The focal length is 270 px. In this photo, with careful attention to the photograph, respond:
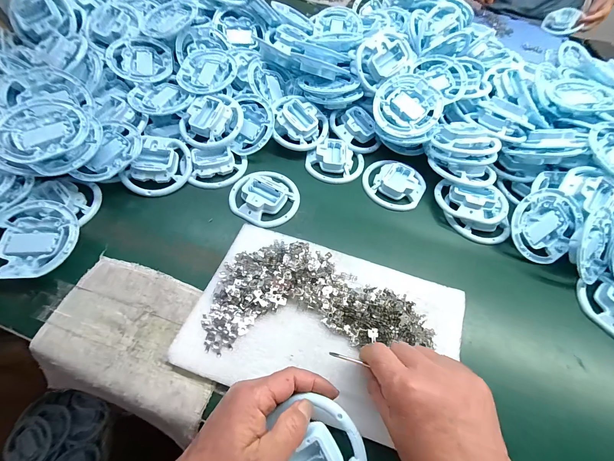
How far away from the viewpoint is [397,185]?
0.43 metres

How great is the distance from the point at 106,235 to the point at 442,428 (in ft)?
1.40

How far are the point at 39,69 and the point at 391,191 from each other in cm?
55.9

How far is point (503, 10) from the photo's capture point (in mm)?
971

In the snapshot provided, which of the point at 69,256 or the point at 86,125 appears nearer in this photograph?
the point at 69,256

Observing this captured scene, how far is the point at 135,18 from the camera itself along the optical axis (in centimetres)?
50.2

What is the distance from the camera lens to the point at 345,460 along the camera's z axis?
22.6cm

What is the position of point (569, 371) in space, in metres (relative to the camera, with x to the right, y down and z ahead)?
(0.313, 0.168, 0.321)

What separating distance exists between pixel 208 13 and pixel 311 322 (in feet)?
2.04

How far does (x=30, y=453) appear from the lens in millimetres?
632

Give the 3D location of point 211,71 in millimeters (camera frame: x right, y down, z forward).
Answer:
(-175, -291, 491)

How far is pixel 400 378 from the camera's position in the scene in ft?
0.69

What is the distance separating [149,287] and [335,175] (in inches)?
12.49

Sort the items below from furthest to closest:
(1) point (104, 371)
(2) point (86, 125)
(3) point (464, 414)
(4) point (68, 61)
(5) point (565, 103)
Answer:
(5) point (565, 103) > (4) point (68, 61) > (2) point (86, 125) > (1) point (104, 371) > (3) point (464, 414)

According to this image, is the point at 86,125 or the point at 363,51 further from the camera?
the point at 363,51

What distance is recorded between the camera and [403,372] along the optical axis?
0.22 metres

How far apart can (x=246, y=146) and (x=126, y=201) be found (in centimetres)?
20.5

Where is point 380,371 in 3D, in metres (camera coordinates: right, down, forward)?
(0.061, 0.118, 0.225)

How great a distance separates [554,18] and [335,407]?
1225 millimetres

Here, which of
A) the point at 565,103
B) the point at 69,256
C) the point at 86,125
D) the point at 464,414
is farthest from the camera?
the point at 565,103

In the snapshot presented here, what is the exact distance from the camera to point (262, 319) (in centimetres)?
30.6

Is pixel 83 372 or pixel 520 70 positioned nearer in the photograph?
pixel 83 372

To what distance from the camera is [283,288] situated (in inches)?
12.44
